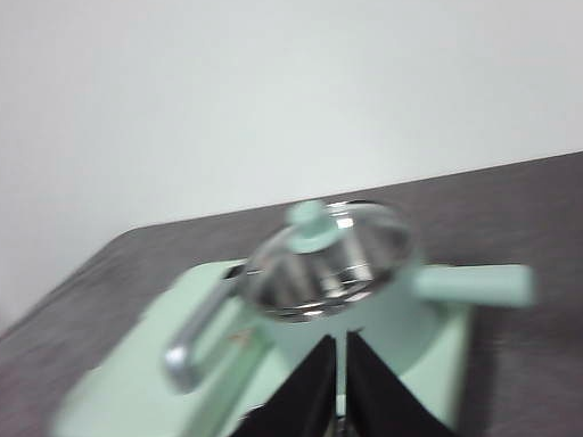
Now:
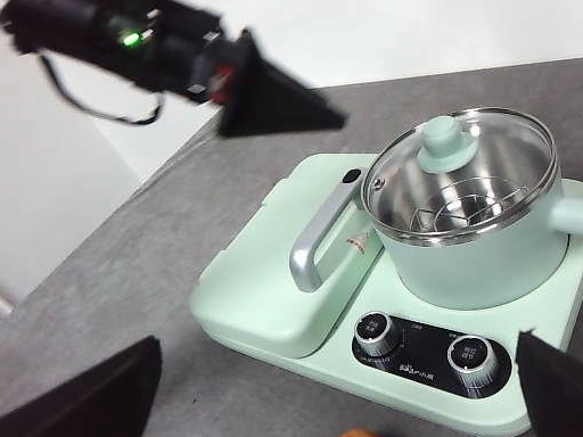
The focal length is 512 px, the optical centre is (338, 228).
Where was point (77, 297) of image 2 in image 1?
out of view
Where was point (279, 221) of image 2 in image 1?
[159, 330]
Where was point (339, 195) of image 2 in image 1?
[219, 289]
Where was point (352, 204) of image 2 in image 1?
[235, 300]
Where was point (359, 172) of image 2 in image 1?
[241, 268]
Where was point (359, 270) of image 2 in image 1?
[243, 367]
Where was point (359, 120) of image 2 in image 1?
[251, 239]
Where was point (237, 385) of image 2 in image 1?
out of view
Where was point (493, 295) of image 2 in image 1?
hidden
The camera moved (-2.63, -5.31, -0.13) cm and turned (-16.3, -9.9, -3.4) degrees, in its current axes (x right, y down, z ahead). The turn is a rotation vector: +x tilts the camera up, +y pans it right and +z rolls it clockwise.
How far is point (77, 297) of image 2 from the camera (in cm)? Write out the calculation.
In image 1: out of view, so can't triangulate
Estimated depth: about 79.2 cm
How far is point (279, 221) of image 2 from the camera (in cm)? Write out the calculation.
In image 1: (159, 330)
Lens distortion: small
Corrected for the turn = (159, 330) rotated by (16.3, 9.9, 3.4) degrees = (254, 174)
Parallax in y = 174 - 221 = -47 px
Pixels from centre = 174 - 228 = -54 px
Depth = (focal length * move down - pixels from centre * move ahead) / parallax = (512 * (-5.31) - (-54) * (-0.13)) / (-47) = (-2718.72 - 7.02) / (-47) = -2725.74 / (-47) = 58.0 cm
